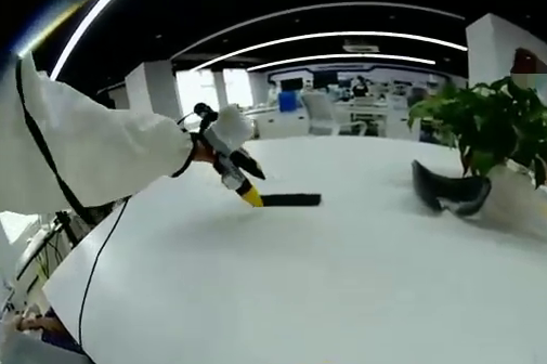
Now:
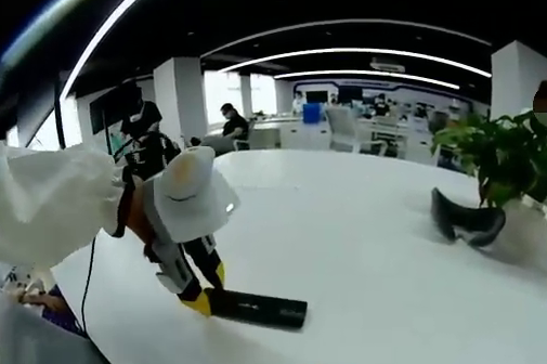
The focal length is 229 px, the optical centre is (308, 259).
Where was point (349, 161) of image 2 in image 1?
[329, 144]
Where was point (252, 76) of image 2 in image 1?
[225, 71]
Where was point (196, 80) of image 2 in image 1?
[168, 82]
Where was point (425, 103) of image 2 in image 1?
[402, 81]
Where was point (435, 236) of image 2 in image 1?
[421, 210]
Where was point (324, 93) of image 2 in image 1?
[299, 80]
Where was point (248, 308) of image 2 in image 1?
moved
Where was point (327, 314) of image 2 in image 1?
[317, 299]
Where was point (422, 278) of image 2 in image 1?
[411, 253]
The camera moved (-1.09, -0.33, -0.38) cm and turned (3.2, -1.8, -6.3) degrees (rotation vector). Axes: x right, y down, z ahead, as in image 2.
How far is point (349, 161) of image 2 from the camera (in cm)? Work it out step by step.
In image 1: (329, 144)
Lens distortion: too large to triangulate
Estimated depth: about 87.6 cm
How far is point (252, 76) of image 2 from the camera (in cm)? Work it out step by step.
In image 1: (225, 71)
Lens distortion: too large to triangulate
Estimated depth: about 399.8 cm
